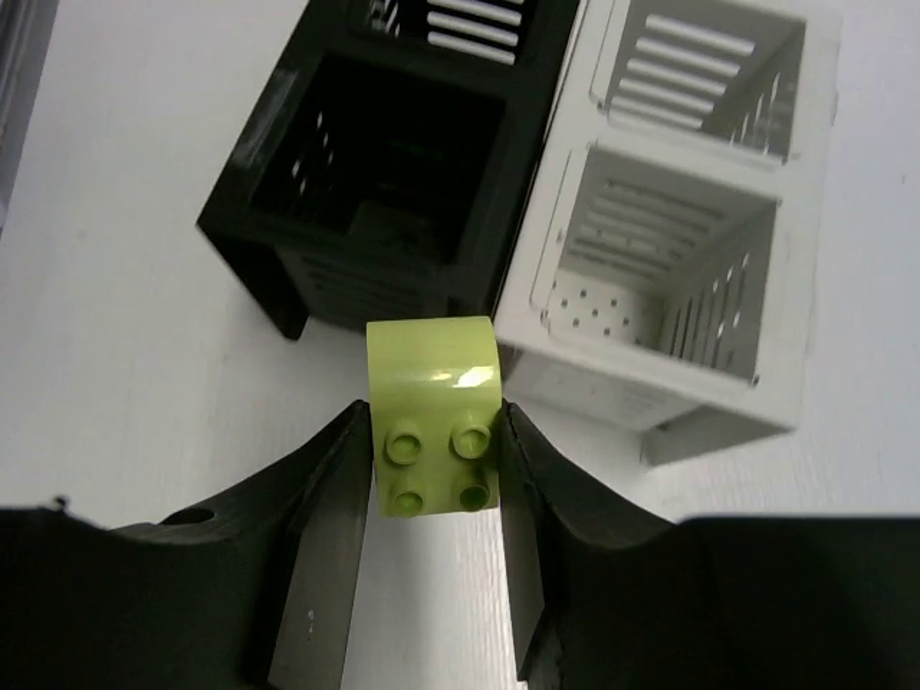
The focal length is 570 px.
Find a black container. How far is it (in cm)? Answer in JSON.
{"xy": [368, 197], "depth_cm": 31.7}
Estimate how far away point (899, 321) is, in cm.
34.0
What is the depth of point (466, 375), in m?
0.134
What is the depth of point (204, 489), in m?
0.294
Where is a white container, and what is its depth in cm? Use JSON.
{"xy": [656, 302], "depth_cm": 30.9}
